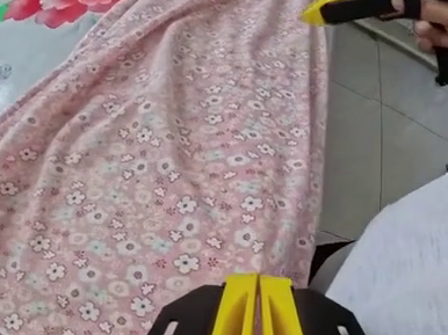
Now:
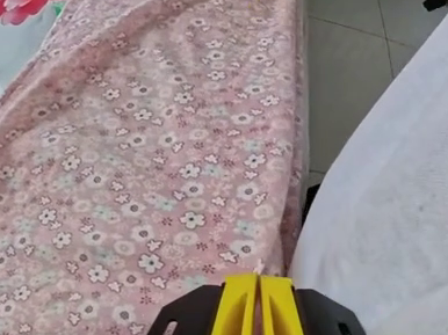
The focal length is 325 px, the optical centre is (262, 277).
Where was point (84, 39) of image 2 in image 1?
[112, 60]
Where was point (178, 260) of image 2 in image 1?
hidden
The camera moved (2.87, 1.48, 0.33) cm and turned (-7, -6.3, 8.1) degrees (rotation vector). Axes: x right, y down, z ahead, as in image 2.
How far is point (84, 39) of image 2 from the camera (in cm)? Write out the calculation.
Same point in image 1: (112, 60)
Lens distortion: too large to triangulate
Depth ≈ 20.8 cm
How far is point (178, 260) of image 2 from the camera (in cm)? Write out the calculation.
Same point in image 1: hidden, so can't triangulate
Depth ≈ 19.4 cm
